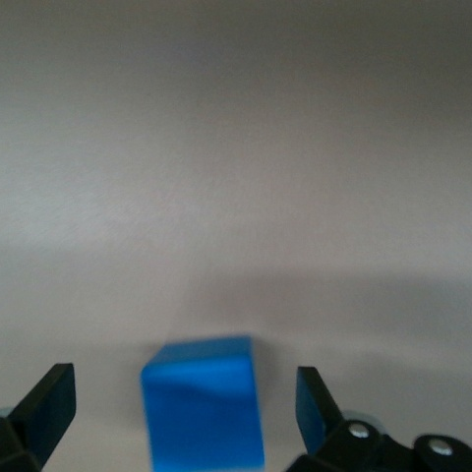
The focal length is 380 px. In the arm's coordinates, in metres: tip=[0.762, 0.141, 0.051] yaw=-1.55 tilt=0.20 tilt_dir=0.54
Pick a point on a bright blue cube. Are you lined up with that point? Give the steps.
Bright blue cube: at (204, 403)
Where the gripper would land: (193, 369)
Offset right in the image ~ 0.005 m
Offset up in the image ~ -0.015 m
Image right, in the arm's axes = (cos(yaw), sin(yaw)) = (cos(-1.55), sin(-1.55)) = (0.021, -1.000)
Image up, in the arm's axes = (-sin(yaw), cos(yaw)) = (1.000, 0.021)
Move = offset right * image right + offset up * image up = 0.005 * (0.021, -1.000) + (-0.015) * (1.000, 0.021) = (-0.015, -0.005) m
New position = tip + move = (0.762, 0.141) + (-0.015, -0.005) = (0.747, 0.136) m
Length of the move = sqrt((-0.015)**2 + (-0.005)**2) = 0.016 m
Lined up (within 0.02 m)? 0.016 < 0.02, so yes
